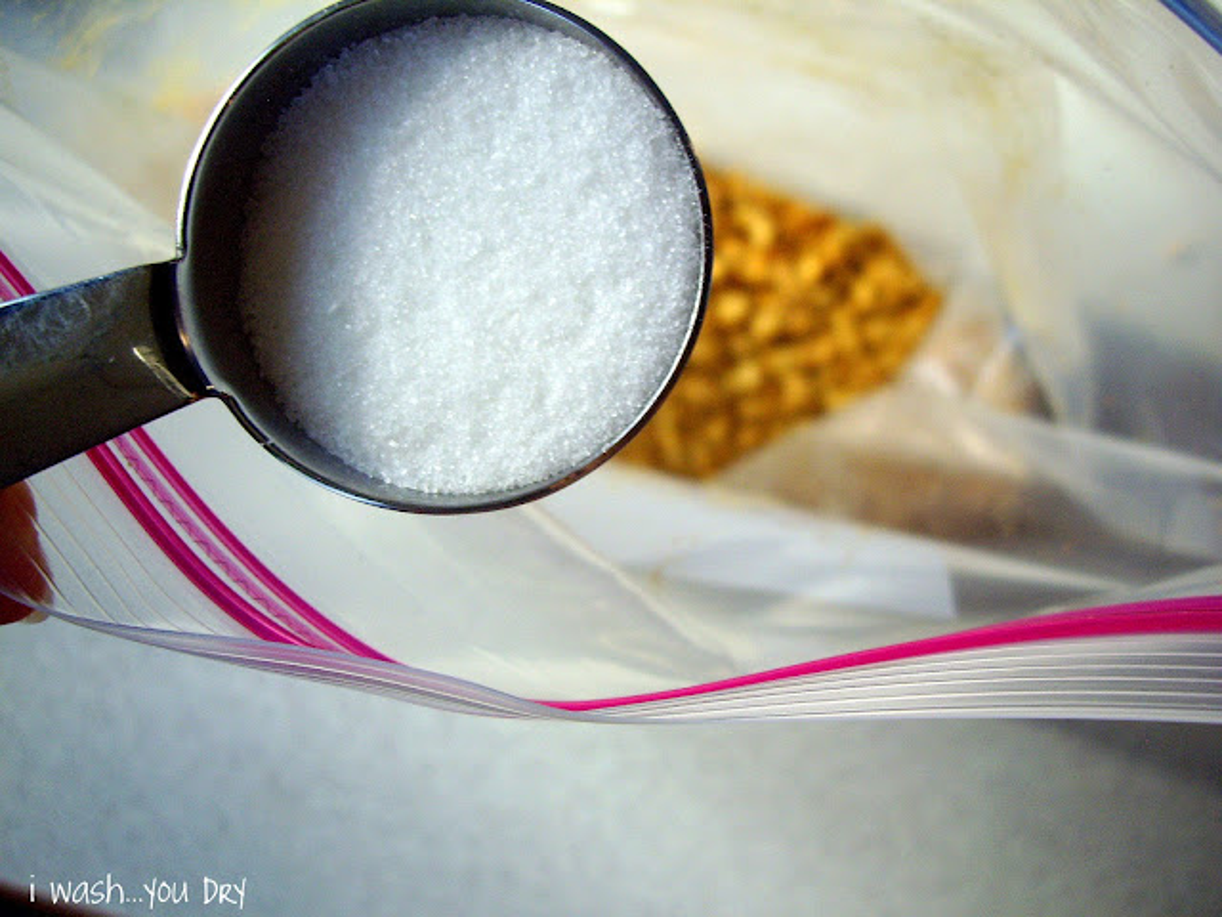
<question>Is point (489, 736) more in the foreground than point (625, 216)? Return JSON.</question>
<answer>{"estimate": false}</answer>
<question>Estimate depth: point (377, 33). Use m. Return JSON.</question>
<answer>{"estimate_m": 0.151}</answer>
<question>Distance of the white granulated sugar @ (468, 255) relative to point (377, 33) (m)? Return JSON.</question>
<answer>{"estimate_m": 0.028}</answer>
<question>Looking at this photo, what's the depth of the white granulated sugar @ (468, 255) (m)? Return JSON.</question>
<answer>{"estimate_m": 0.148}</answer>
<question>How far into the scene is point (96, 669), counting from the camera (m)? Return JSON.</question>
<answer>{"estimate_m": 0.181}</answer>
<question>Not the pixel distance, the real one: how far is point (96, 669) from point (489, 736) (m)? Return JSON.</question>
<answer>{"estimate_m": 0.054}</answer>
